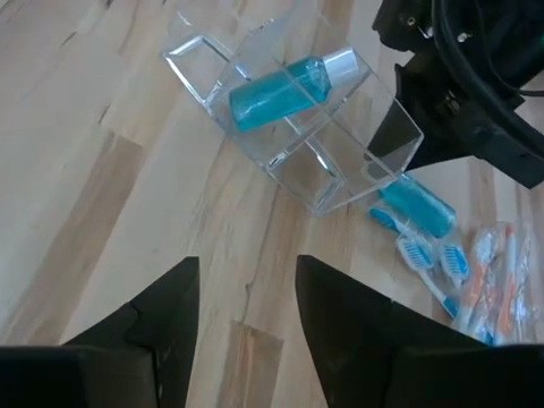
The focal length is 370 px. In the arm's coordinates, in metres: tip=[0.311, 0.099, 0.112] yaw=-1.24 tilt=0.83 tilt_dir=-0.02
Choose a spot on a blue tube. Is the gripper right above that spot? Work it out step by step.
Blue tube: pixel (285, 88)
Going straight down, the gripper lands at: (161, 320)
Offset right in the image ≈ 0.061 m
Offset up in the image ≈ 0.145 m
Image right, in the arm's axes = (cos(yaw), sin(yaw)) = (cos(-1.24), sin(-1.24)) = (0.325, -0.946)
Image up, in the arm's axes = (-sin(yaw), cos(yaw)) = (0.946, 0.325)
Move = offset right × image right + offset up × image up = 0.061 × (0.325, -0.946) + 0.145 × (0.946, 0.325) = (0.157, -0.011) m
New position = tip + move = (0.311, 0.099) + (0.157, -0.011) = (0.468, 0.088) m
Length of the move = √(0.157² + (-0.011)²) = 0.157 m
Lined up (within 0.02 m)? 0.157 ≥ 0.02, so no
